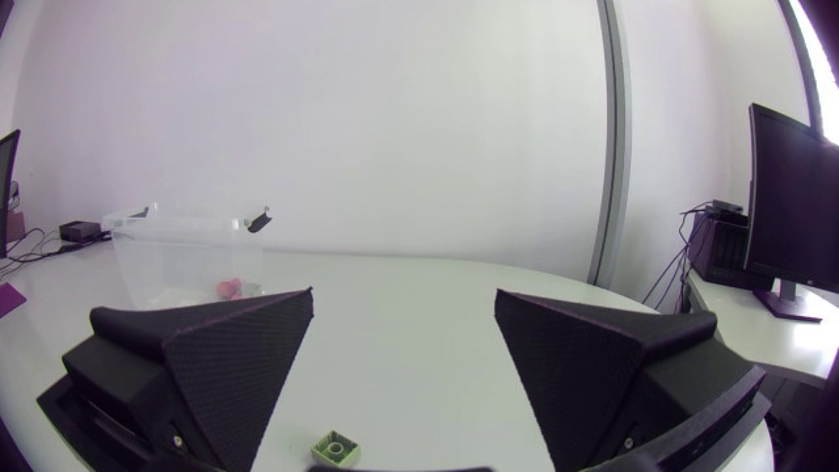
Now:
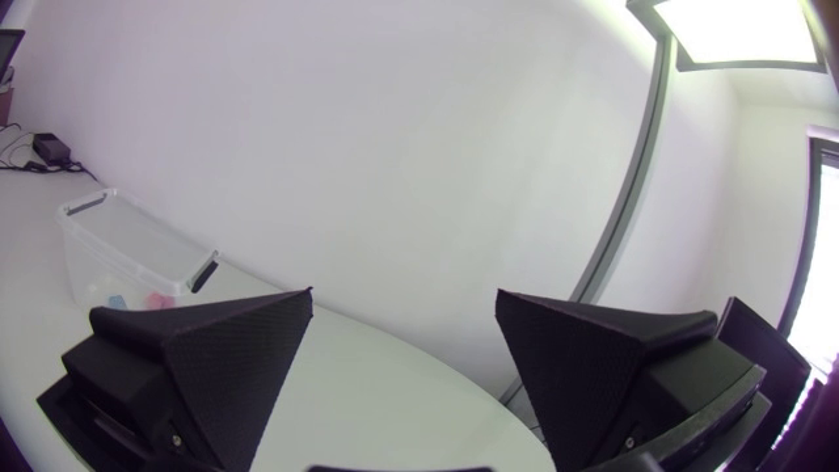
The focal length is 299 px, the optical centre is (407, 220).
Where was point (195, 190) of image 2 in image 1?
[231, 197]
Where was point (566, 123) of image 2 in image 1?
[534, 16]
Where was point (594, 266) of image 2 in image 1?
[613, 115]
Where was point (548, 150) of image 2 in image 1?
[528, 42]
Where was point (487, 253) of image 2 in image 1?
[516, 149]
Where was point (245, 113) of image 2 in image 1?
[253, 111]
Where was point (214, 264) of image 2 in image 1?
[266, 217]
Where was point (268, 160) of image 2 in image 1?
[288, 141]
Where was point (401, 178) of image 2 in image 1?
[412, 109]
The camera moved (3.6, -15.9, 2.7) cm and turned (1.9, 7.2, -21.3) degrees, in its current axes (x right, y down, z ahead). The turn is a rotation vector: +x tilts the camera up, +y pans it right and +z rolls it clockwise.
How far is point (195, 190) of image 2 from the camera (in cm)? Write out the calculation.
Same point in image 1: (231, 197)
Lens distortion: too large to triangulate
Depth ≈ 66.7 cm
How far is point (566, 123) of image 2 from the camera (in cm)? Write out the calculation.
Same point in image 1: (534, 16)
Lens distortion: too large to triangulate
Depth ≈ 75.6 cm
